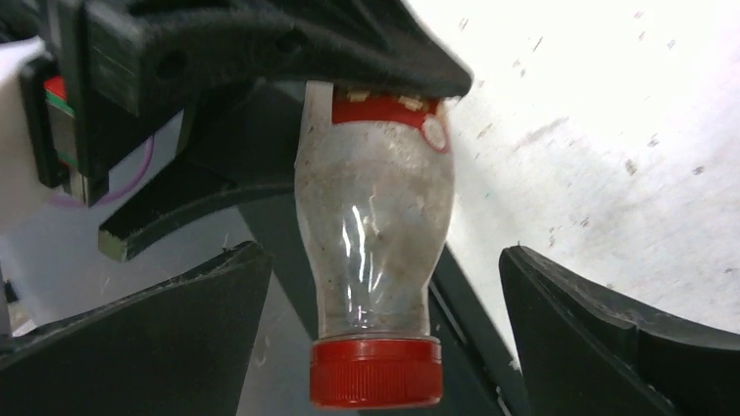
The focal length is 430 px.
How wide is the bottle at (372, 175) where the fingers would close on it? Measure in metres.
~0.046 metres
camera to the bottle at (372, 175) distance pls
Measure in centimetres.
~13.6 centimetres
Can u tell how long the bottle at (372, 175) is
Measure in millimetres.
~98 millimetres
